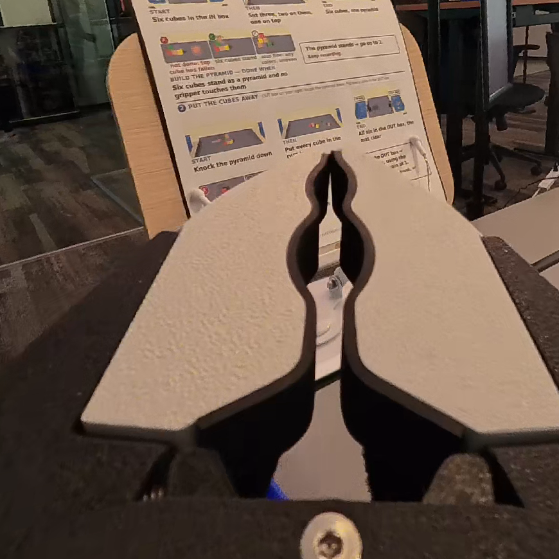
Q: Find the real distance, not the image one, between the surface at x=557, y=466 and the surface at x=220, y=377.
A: 1.7in
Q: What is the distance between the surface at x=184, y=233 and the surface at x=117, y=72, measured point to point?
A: 14.0in
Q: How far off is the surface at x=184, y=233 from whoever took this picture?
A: 3.9in
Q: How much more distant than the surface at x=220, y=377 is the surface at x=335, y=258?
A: 15.7in
